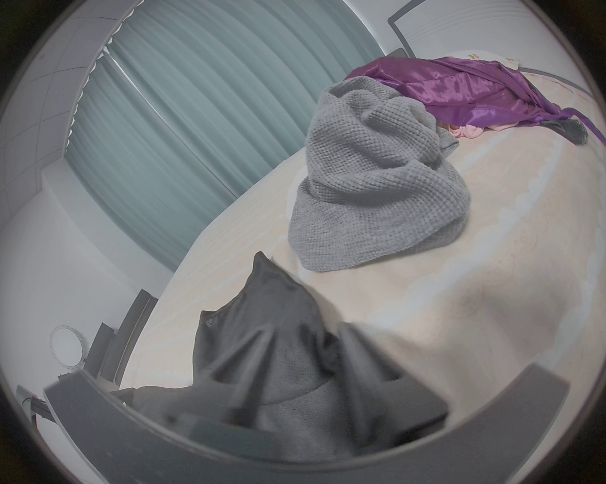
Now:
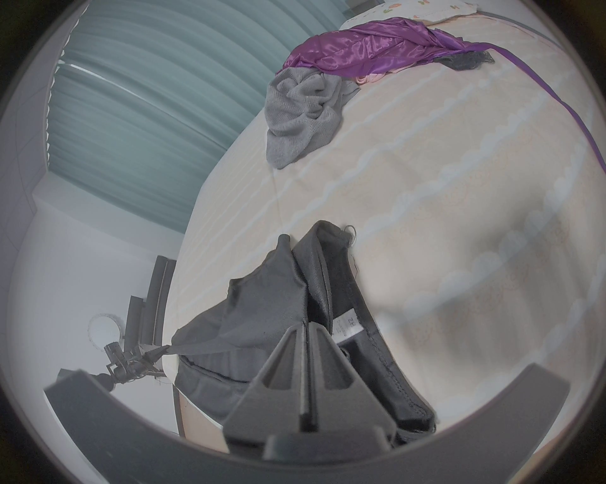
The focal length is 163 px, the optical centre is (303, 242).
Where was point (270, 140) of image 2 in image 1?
[303, 205]
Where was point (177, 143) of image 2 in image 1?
[188, 179]
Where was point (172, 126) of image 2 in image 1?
[188, 161]
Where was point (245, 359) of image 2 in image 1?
out of view
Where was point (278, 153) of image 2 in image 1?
[319, 239]
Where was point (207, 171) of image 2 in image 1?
[213, 216]
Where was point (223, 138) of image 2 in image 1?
[237, 186]
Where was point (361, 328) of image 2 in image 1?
out of view
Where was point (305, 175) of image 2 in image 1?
[409, 331]
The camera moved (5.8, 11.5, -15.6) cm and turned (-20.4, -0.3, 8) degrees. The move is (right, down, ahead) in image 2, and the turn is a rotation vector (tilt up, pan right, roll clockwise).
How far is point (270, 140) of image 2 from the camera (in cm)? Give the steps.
Same point in image 1: (303, 205)
Lens distortion: too large to triangulate
Depth by eye ≈ 29.3 cm
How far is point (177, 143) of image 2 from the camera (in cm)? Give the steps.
Same point in image 1: (188, 179)
Lens distortion: too large to triangulate
Depth by eye ≈ 120.2 cm
